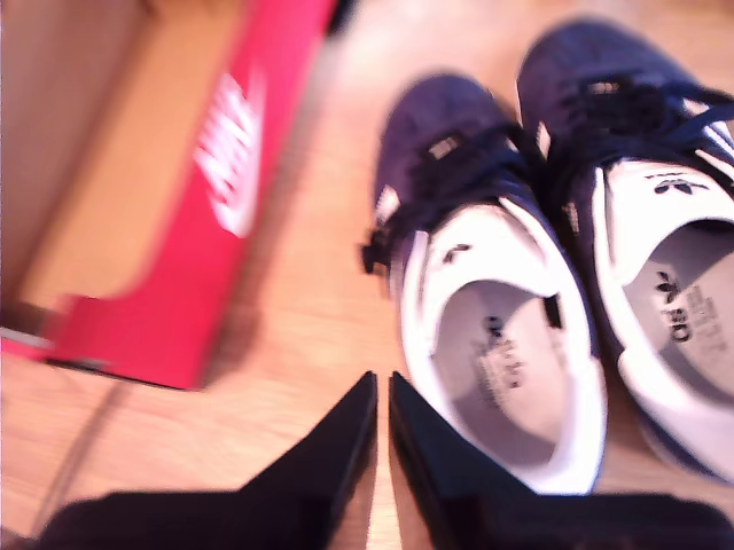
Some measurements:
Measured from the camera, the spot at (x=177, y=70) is 46.9 cm away.
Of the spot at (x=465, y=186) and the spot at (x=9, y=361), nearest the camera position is the spot at (x=465, y=186).
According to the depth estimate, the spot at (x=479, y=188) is 24.1 cm from the camera.
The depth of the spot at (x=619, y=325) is 21.4 cm.
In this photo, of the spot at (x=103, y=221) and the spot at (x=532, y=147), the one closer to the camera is the spot at (x=532, y=147).
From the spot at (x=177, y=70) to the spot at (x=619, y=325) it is 42.8 cm.
